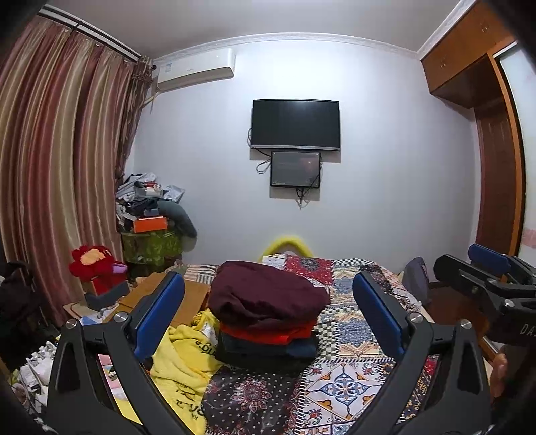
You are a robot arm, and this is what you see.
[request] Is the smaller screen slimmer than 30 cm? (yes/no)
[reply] no
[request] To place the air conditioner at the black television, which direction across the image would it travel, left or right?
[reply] right
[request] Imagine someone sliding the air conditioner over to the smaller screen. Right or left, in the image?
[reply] right
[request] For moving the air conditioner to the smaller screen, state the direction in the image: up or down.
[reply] down
